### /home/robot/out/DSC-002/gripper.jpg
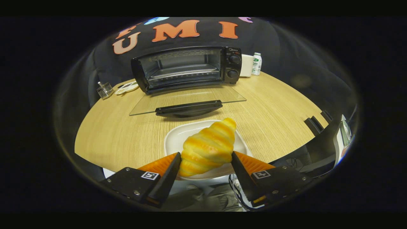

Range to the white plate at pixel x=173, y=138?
About 8.2 inches from the camera.
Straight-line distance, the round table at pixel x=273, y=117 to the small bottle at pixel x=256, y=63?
18.6 inches or so.
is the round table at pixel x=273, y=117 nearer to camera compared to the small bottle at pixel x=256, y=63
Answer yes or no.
Yes.
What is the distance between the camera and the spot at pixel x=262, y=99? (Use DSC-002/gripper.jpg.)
12.0 inches from the camera.
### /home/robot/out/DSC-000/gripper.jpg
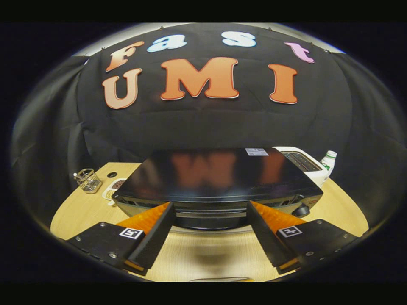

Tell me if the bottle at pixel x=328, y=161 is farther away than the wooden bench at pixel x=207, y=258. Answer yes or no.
Yes.
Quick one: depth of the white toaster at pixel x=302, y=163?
Its depth is about 14.3 inches.
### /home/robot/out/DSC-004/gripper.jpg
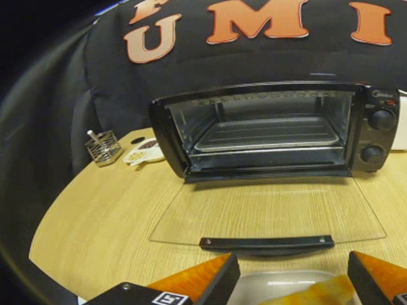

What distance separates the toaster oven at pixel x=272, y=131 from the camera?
The depth is 16.0 inches.
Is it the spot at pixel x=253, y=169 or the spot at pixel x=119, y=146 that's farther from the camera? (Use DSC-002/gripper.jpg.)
The farther one is the spot at pixel x=119, y=146.
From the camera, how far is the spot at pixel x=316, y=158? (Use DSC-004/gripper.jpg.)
It's 12.6 inches away.
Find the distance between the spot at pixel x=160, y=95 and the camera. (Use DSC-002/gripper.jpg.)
Around 13.7 inches.
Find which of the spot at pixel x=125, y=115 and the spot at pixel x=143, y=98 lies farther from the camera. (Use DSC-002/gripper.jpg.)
The spot at pixel x=143, y=98 is deeper.
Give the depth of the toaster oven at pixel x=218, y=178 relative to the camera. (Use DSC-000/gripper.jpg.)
I'd say 9.3 inches.
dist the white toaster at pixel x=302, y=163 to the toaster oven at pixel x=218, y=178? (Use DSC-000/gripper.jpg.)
That's roughly 12.7 inches.
